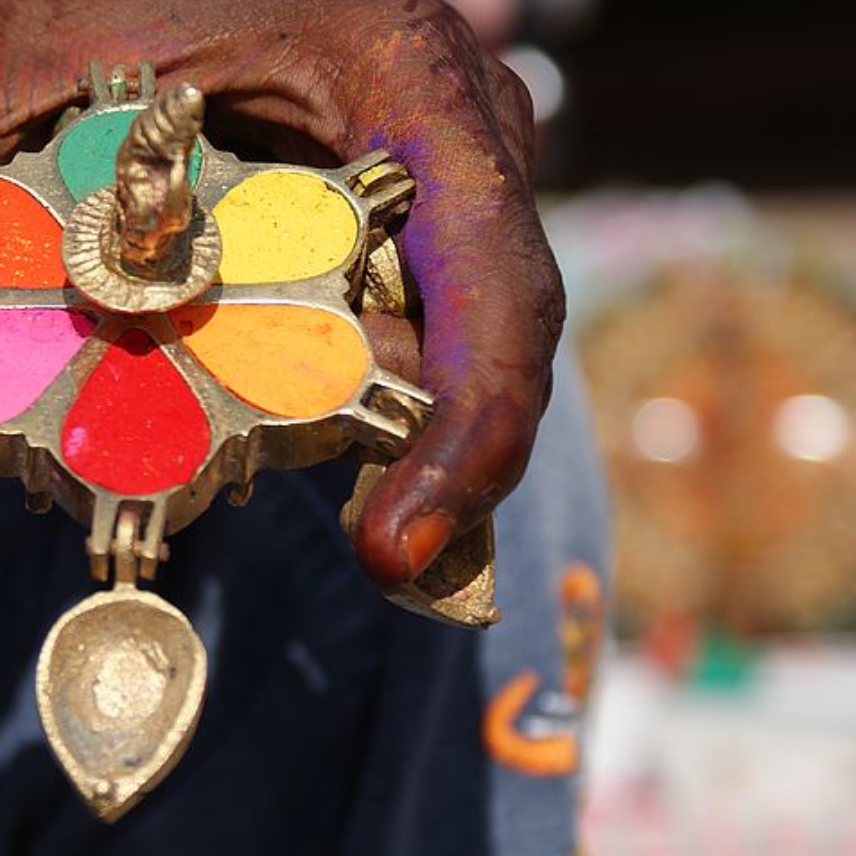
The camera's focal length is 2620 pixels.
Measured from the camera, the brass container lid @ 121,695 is 34.5 cm away.
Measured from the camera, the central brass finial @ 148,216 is 35.3 cm away.
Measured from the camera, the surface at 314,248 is 37.2 cm away.
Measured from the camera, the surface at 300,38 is 39.2 cm away.
